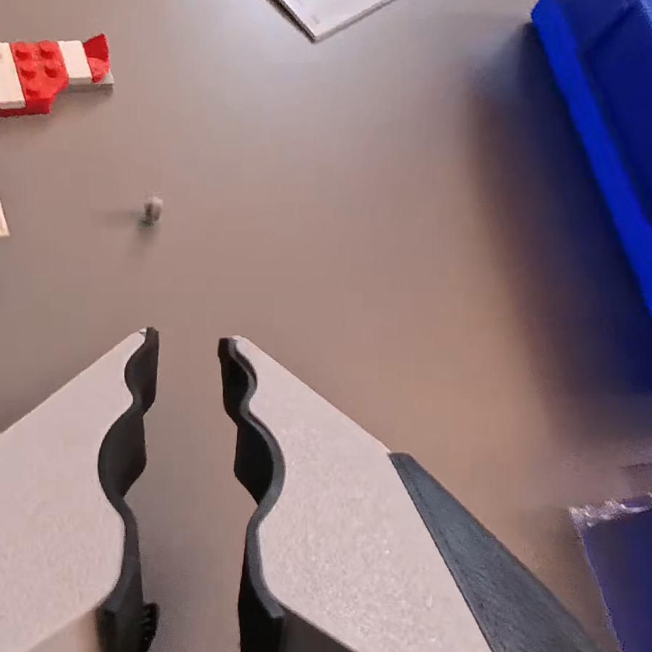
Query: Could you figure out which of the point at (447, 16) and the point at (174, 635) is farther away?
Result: The point at (447, 16).
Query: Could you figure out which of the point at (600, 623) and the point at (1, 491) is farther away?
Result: The point at (600, 623).
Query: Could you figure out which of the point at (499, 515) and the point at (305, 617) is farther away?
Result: The point at (499, 515).
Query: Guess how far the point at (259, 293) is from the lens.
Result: ~194 mm.
